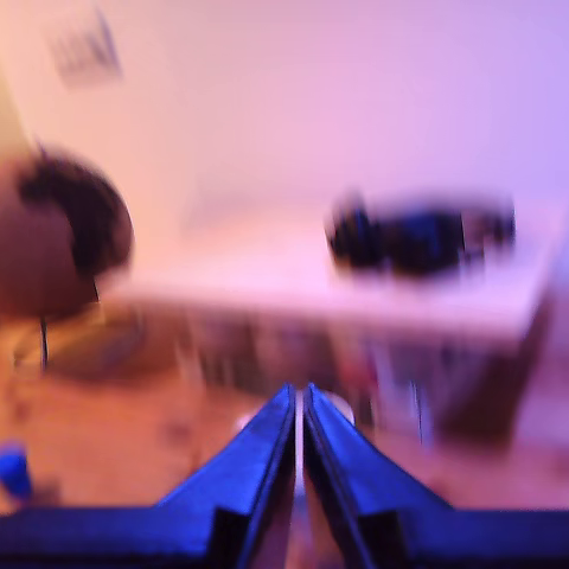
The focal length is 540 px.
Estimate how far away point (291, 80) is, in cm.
78.1
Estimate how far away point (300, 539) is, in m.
0.378
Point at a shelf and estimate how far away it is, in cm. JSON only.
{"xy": [366, 286], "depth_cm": 48.6}
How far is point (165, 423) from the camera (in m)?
0.589
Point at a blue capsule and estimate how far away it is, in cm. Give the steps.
Pixel: (10, 471)
Endpoints: (4, 447), (13, 498)
Size in the image = √((13 - 4)² + (498 - 447)²) = 52 px
True size ≈ 4.9 cm
Depth = focal length · true size / size in the image = 540 · 4.9 / 52 = 50.9 cm
